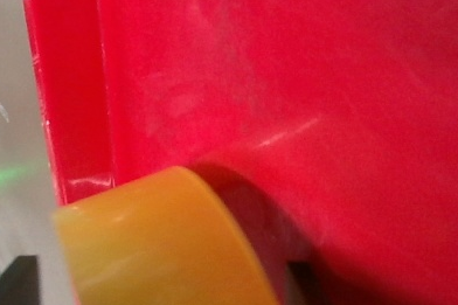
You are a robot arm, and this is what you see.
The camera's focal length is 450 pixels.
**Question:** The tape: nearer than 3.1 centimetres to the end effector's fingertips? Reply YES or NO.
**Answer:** NO

